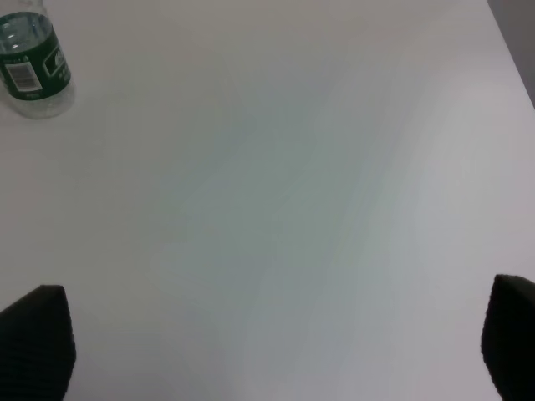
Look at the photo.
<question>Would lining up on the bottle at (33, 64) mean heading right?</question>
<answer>nope</answer>
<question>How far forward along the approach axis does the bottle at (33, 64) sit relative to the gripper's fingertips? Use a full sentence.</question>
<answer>The bottle at (33, 64) lies ahead of the gripper tips, along the gripper axis, by 28.9cm.</answer>
